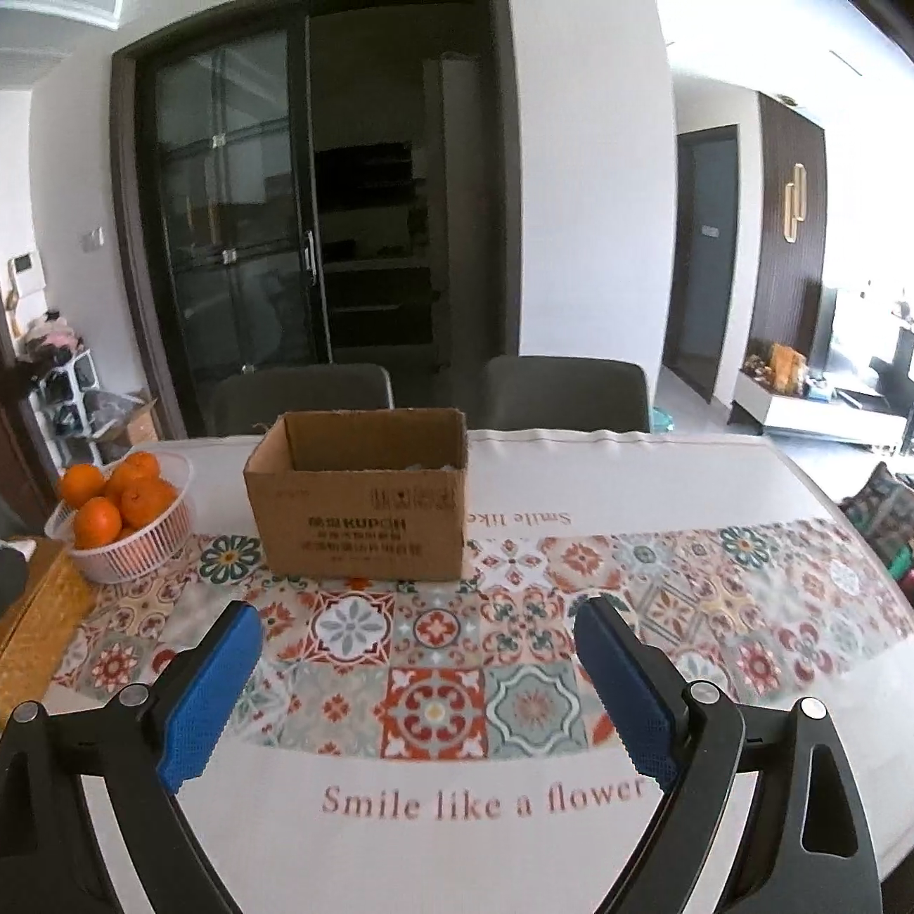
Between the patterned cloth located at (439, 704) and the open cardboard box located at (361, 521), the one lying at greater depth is the open cardboard box.
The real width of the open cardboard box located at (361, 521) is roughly 229 millimetres.
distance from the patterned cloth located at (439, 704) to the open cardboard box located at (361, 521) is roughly 201 millimetres
